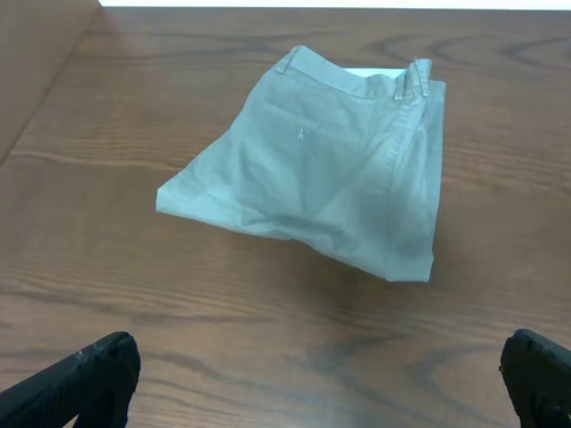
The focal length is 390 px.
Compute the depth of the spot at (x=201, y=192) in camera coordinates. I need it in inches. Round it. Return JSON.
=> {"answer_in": 18}
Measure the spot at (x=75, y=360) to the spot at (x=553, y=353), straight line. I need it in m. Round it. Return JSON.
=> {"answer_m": 0.09}
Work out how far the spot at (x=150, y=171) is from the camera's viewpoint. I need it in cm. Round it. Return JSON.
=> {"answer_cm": 54}
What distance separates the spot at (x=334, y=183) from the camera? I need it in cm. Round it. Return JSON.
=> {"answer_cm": 45}
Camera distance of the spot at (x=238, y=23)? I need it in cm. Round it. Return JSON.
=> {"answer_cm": 67}
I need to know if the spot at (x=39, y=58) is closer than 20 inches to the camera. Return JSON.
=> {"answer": false}
